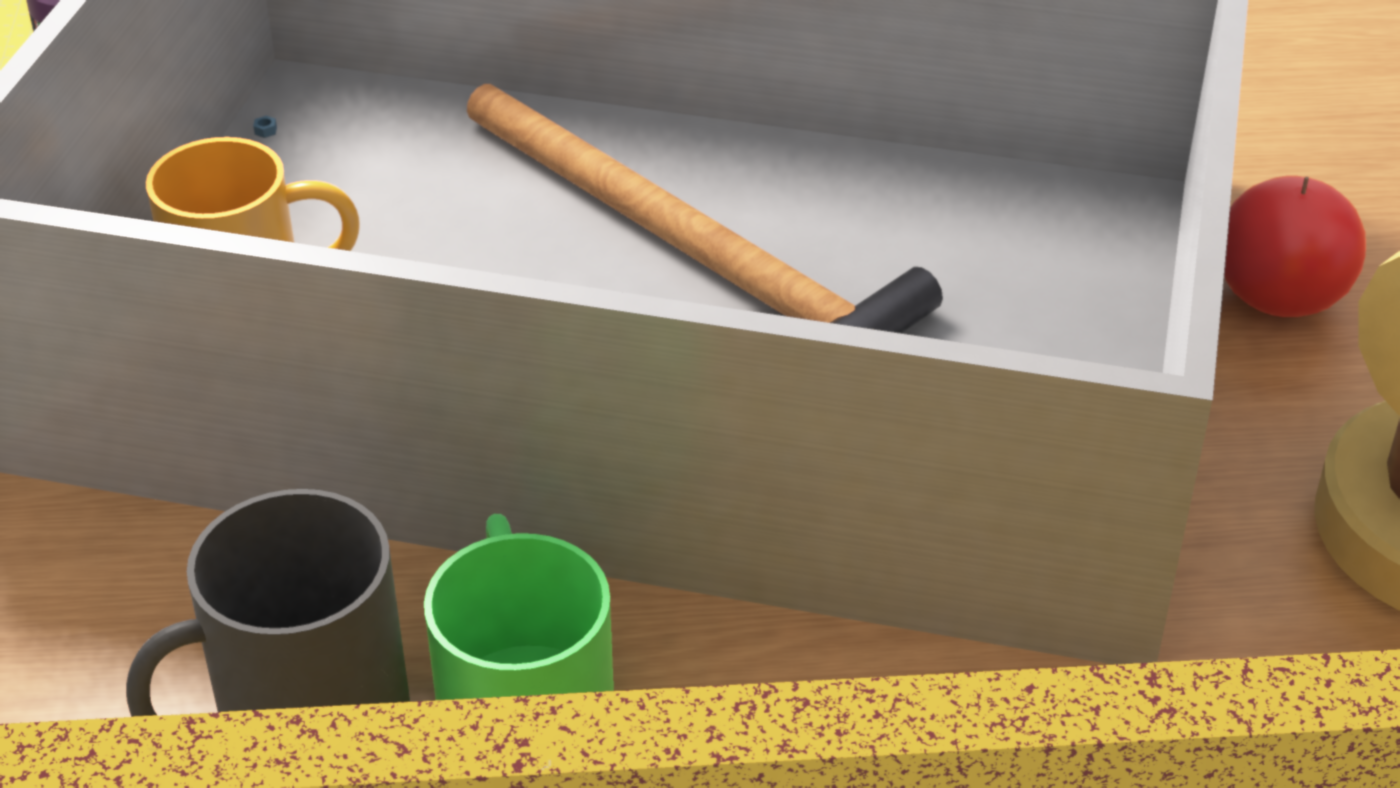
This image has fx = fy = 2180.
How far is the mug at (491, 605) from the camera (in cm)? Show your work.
Physical span ≈ 8.0 cm
Opposite edges: (425, 609), (609, 599)
Apparent span = √((609 - 425)² + (609 - 599)²) = 184 px
Distance = focal length · physical span / apparent span = 2180 · 8.0 / 184 = 94.8 cm
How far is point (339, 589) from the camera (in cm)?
98.1
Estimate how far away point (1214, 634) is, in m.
1.030
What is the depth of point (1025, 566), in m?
0.987
